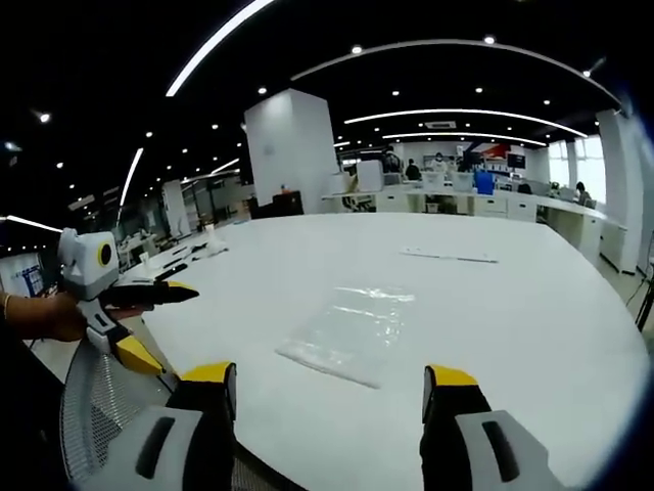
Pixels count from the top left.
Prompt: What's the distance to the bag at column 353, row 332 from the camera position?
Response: about 13.0 inches

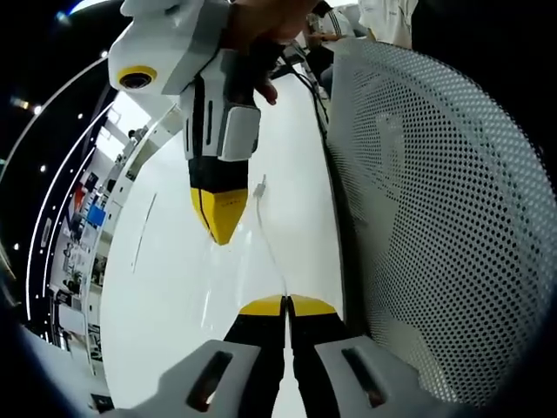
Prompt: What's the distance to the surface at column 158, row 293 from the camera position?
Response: about 11.8 inches

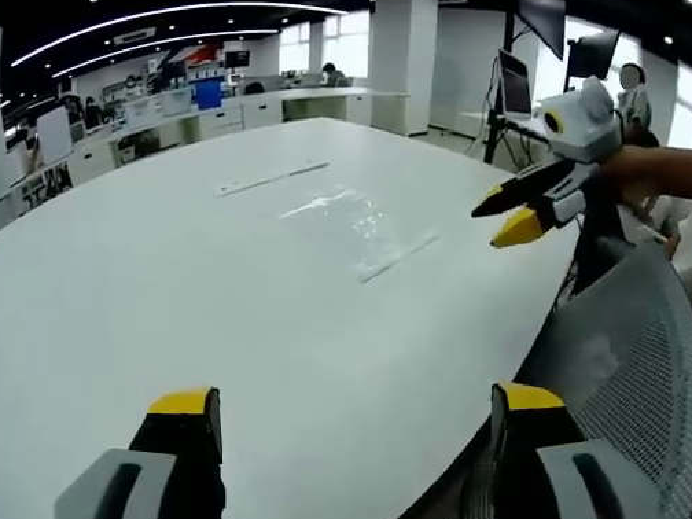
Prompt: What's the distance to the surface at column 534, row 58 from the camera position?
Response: about 114.6 inches

